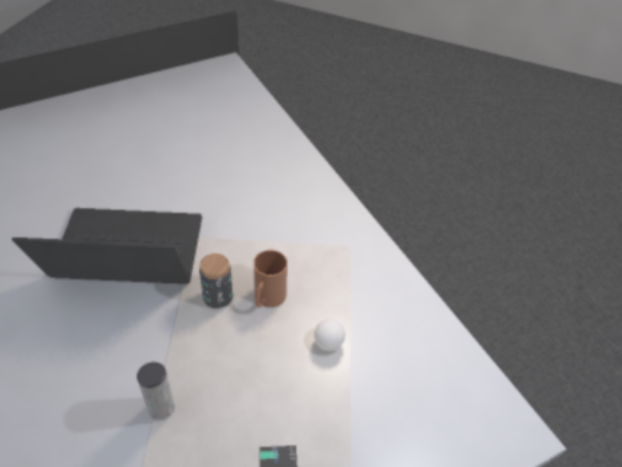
The distance between the lens and the mug @ (271, 285) is 1.27 m.
Along the camera's viewing axis, the jar @ (215, 281) is 1.24 m out.
The camera is separated from the ball @ (329, 335) by 1.22 m.
The spot at (198, 243) appears at a camera distance of 1.45 m.
The straight-line distance between the mug @ (271, 285) and the ball @ (329, 335) is 0.16 m.
